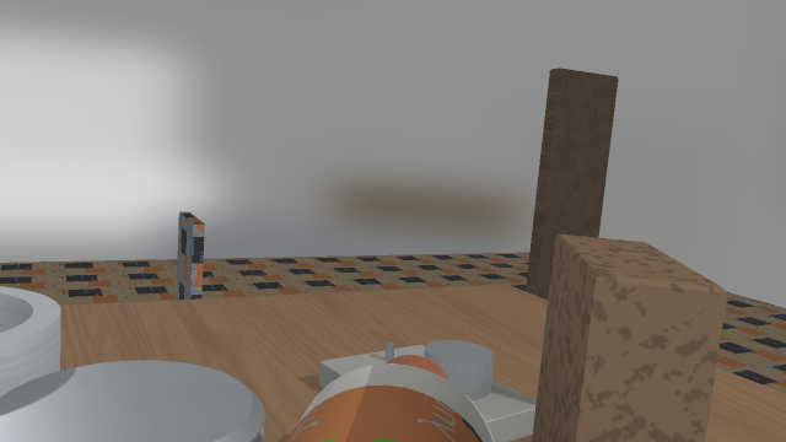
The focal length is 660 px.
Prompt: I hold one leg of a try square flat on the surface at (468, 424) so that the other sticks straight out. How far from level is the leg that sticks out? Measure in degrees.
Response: 48

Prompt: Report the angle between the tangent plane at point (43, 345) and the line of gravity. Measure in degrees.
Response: 0

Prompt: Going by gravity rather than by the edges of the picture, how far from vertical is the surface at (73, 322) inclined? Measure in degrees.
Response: 90

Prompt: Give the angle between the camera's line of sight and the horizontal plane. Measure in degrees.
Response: 8

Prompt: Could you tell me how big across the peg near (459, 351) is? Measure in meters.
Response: 0.03

